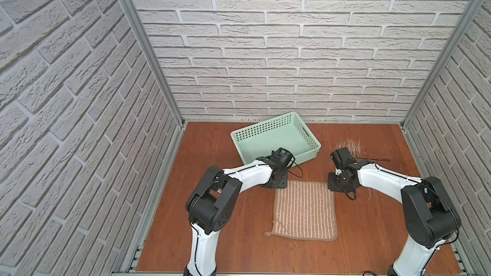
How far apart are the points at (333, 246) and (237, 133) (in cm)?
62.4
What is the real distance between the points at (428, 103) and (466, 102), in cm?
24.0
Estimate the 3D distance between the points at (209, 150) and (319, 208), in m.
0.570
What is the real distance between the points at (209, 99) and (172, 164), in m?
0.356
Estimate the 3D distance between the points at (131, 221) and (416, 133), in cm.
131.2
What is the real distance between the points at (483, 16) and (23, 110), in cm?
130.8
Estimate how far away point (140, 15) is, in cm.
86.5
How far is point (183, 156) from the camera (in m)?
1.109
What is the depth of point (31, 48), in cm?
50.7
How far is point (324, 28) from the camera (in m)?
0.896
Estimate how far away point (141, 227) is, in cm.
93.3
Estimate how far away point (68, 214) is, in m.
0.611
